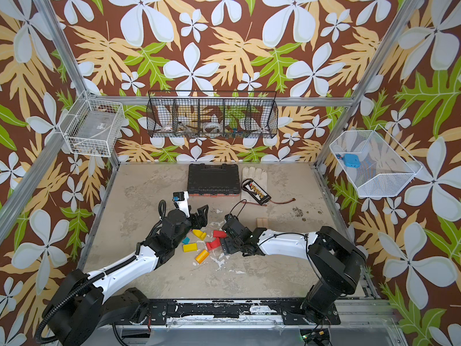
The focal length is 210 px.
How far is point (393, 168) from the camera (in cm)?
75.5
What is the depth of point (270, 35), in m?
0.763
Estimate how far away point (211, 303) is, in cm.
78.6
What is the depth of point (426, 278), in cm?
63.4
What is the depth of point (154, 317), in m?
0.742
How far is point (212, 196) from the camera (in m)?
1.066
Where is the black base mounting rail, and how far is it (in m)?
(158, 311), 0.755 m
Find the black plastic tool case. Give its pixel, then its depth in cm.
(223, 179), 109.7 cm
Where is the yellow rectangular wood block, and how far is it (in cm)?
(193, 247), 90.8 cm
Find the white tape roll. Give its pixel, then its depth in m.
(208, 126), 1.003 m
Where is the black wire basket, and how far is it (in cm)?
(181, 114), 99.2 cm
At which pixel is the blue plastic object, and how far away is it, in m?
(350, 160), 0.875 m
